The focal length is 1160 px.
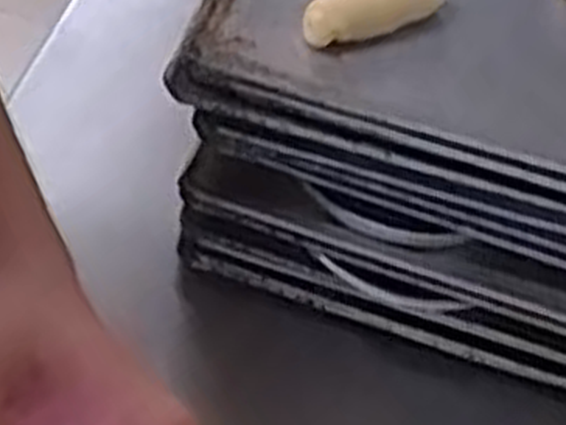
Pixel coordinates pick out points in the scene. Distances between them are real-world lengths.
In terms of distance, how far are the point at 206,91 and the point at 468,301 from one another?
0.613 ft

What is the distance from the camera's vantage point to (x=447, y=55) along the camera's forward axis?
622 mm

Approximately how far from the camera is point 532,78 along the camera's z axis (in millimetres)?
619

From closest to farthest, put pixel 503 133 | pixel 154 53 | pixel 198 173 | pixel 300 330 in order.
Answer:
pixel 503 133 < pixel 198 173 < pixel 300 330 < pixel 154 53

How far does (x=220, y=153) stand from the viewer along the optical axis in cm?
64.7

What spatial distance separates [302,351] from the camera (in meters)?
0.722

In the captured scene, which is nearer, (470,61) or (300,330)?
(470,61)

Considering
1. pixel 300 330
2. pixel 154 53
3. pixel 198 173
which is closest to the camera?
pixel 198 173

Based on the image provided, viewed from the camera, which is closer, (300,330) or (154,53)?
(300,330)

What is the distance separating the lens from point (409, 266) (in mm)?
634

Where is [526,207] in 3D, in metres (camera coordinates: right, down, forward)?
(0.124, -0.002, 0.595)

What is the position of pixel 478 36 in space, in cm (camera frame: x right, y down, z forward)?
(10.7, -9.6, 63.5)

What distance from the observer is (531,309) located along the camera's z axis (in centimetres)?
63.9

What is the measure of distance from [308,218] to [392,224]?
4.6cm

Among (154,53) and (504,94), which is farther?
(154,53)

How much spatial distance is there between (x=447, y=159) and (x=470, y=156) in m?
0.013

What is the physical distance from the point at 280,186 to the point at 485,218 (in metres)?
0.114

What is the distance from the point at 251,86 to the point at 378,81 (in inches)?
2.58

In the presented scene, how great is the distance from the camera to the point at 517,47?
2.094 feet

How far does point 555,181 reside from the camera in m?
0.578

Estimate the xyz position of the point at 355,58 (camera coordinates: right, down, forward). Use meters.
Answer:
(0.038, -0.080, 0.600)

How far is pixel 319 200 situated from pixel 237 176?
5.2cm

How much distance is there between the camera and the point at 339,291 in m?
0.664
